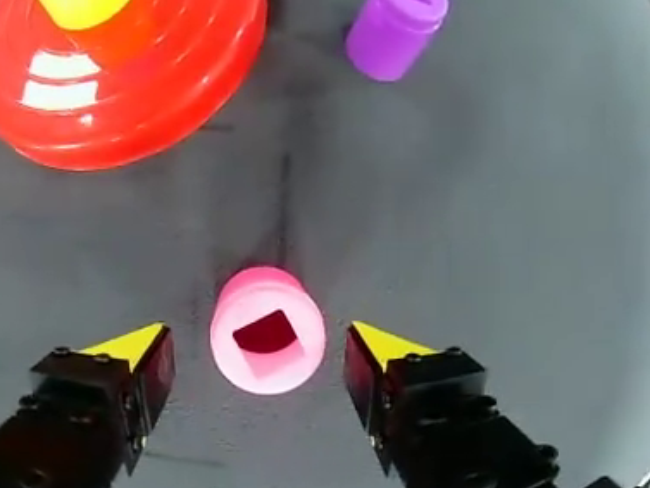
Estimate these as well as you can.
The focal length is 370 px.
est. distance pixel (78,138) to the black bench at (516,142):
22.2 cm
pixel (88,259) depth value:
14.0 cm
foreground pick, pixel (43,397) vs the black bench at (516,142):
Pixel (43,397)
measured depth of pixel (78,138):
11.9 cm
